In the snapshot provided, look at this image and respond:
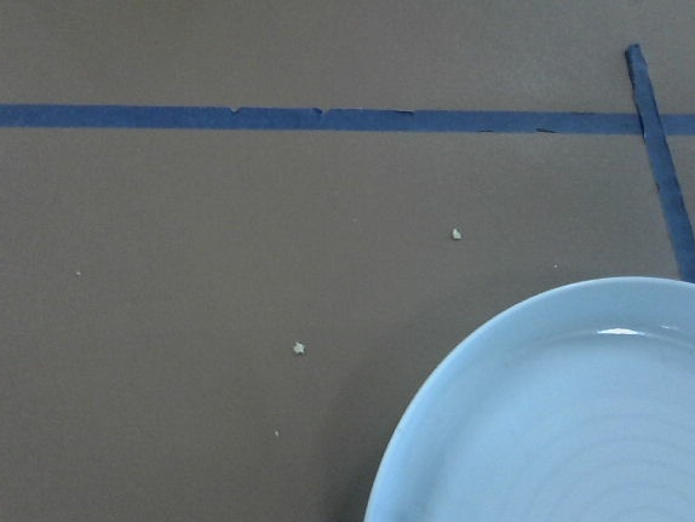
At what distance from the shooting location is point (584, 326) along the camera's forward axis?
185 mm

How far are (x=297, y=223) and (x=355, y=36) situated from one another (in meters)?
0.086

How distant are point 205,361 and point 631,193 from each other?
17.0 centimetres

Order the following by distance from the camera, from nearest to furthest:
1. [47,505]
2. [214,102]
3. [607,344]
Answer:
[47,505] → [607,344] → [214,102]

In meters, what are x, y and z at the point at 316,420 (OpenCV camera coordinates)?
(-0.010, 0.050, 0.174)

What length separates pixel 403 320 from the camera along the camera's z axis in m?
0.189

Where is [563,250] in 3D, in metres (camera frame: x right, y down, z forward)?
(0.079, -0.004, 0.206)

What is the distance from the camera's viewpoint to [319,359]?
181 millimetres

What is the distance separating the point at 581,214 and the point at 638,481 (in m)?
0.094

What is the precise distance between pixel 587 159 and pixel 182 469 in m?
0.184

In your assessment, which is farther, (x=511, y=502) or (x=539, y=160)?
(x=539, y=160)

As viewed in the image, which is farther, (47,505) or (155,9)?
(155,9)

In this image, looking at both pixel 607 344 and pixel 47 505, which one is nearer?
pixel 47 505

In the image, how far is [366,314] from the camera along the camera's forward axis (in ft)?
0.619

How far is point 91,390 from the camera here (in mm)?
170

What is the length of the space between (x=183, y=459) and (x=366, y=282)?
3.16 inches

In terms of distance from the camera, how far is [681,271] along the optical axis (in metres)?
0.209

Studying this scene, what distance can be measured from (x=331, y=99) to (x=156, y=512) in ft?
0.505

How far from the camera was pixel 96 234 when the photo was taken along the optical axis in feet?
0.615

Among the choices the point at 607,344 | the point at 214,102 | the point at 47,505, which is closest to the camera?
the point at 47,505

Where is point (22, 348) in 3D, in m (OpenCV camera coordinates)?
(-0.100, 0.027, 0.172)

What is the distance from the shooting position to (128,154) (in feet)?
0.653

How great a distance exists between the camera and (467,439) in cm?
17.2
